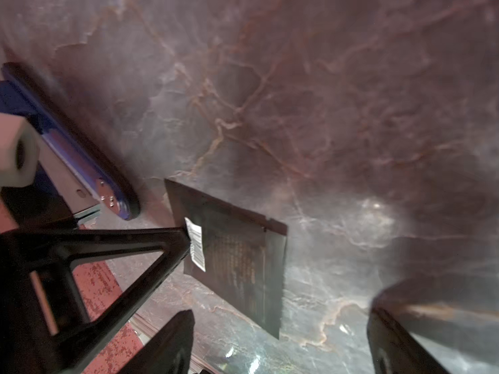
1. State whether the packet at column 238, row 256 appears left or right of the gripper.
left
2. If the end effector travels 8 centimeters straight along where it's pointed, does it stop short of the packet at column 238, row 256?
no
